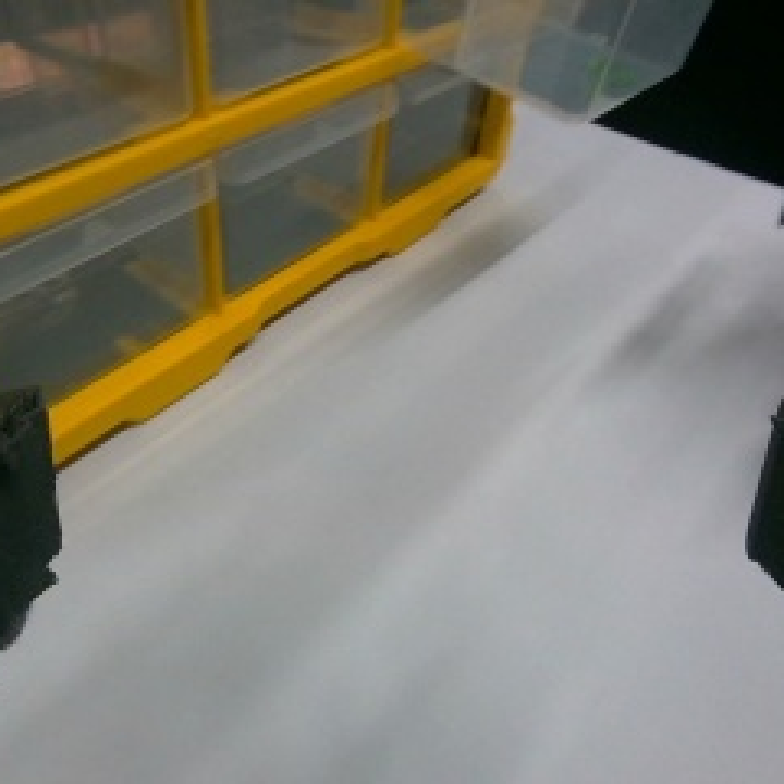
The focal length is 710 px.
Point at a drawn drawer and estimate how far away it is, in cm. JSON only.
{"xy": [583, 50], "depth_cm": 28.9}
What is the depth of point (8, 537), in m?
0.079
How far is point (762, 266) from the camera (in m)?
0.444
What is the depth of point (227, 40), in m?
0.268
